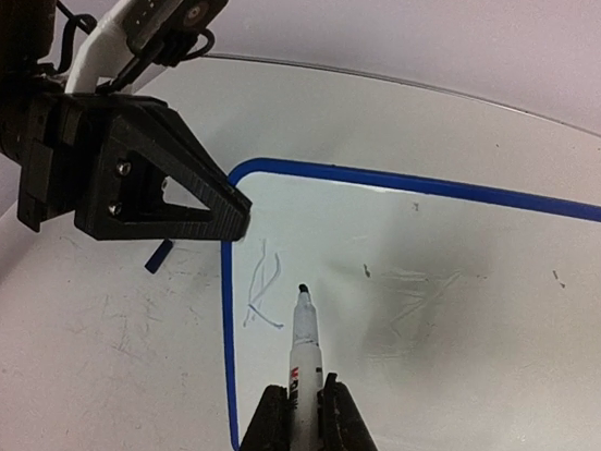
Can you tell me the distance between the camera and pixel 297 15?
0.59m

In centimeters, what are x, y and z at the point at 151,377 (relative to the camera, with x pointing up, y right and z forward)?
(-13.7, -13.3, 30.1)

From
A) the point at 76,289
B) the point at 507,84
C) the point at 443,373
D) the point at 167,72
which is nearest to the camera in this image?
the point at 443,373

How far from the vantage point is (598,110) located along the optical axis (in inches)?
17.05

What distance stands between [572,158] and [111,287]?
0.59 m

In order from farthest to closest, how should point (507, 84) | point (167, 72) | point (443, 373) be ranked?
point (167, 72) → point (507, 84) → point (443, 373)

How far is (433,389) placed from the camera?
17.3 cm

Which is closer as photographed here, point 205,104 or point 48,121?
point 48,121

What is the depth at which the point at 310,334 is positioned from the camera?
0.394 feet

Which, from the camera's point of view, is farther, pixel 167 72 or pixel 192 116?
pixel 167 72

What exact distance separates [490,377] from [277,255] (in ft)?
0.41

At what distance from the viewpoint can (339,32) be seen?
0.58 metres

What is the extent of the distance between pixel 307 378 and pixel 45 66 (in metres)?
0.21

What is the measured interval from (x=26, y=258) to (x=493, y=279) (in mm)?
523

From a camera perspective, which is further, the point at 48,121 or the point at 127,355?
the point at 127,355

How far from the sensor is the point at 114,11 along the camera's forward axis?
0.14m

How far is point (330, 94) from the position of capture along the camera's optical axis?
554 millimetres

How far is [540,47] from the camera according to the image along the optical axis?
1.386ft

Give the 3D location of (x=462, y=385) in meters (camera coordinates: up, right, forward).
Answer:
(-0.082, 0.083, 0.169)

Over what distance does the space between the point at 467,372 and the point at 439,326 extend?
0.03 meters

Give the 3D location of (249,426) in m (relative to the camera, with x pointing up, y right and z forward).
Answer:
(-0.044, -0.011, 0.074)

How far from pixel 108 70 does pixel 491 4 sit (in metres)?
0.50

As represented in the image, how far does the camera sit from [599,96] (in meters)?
0.42
